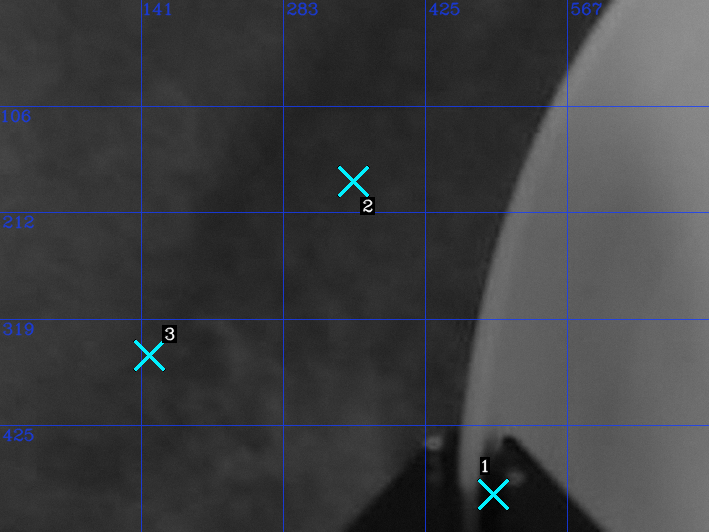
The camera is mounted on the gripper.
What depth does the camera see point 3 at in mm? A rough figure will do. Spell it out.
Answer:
one hundred seventy-three millimetres
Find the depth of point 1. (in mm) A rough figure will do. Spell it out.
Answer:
one hundred sixteen millimetres
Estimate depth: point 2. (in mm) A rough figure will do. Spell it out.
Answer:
one hundred seventy-two millimetres
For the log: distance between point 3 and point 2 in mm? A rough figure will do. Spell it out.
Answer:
thirty-eight millimetres
